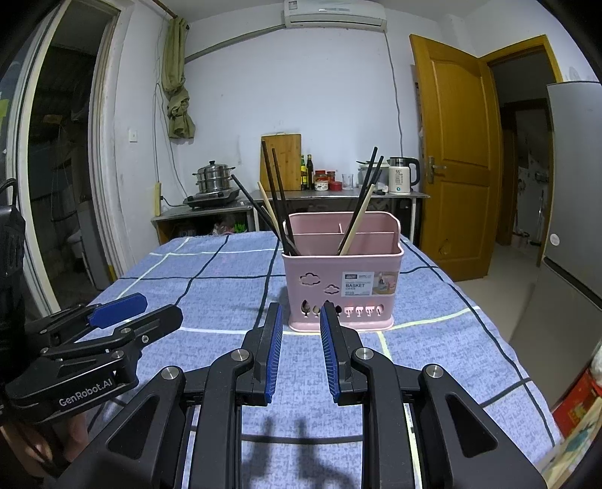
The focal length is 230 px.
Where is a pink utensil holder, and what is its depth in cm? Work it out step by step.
Position in the image: (358, 282)
Edge pixels: (285, 272), (399, 270)
Size in the image = √((399 - 285)² + (272 - 270)²) = 114 px
Real size ≈ 13.5 cm
Depth = focal length · real size / size in the image = 230 · 13.5 / 114 = 27.2 cm
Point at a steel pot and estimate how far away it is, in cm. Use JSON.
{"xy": [212, 177], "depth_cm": 140.9}
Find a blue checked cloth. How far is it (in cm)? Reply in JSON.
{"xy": [224, 282], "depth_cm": 43.6}
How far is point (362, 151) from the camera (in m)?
1.614
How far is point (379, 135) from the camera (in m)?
1.559
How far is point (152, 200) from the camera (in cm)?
133.0
